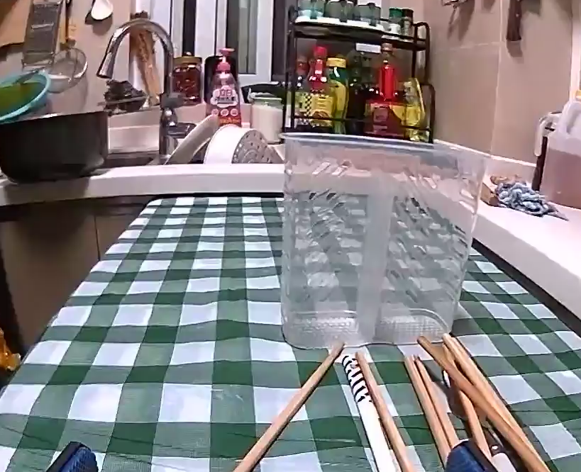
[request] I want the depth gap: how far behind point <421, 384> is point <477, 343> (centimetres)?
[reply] 6.4 centimetres
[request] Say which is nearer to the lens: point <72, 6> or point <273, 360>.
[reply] point <273, 360>
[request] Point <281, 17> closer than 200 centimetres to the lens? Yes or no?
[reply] yes
